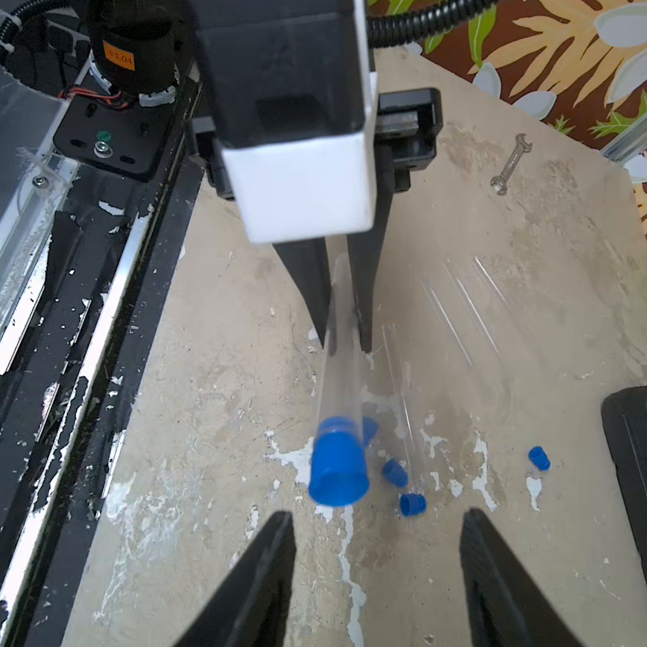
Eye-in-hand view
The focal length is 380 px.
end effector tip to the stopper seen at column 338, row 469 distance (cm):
1.8
